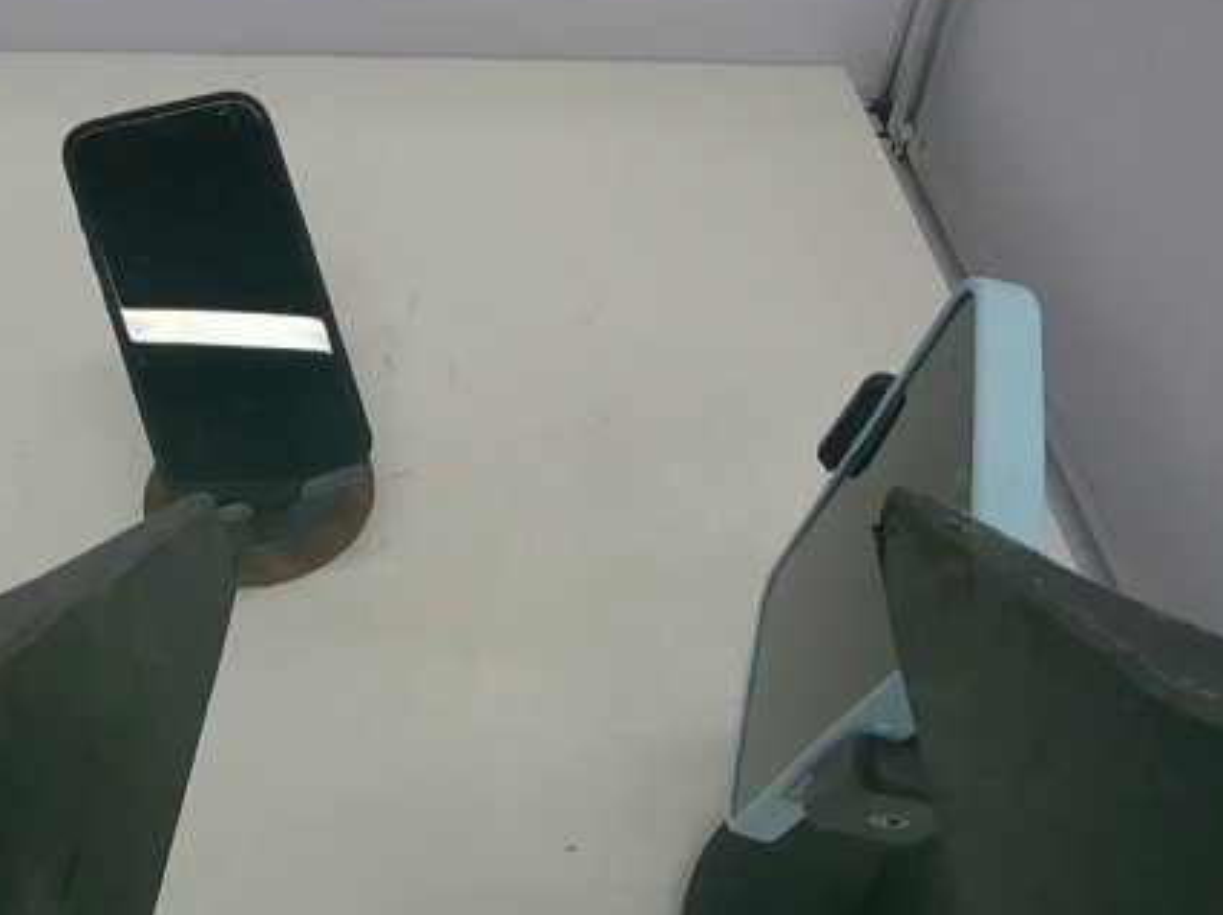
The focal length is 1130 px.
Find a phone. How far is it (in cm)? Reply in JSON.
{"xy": [202, 254], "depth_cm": 40.4}
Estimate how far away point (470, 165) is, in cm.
64.6
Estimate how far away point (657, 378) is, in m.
0.532
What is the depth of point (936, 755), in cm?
12.7
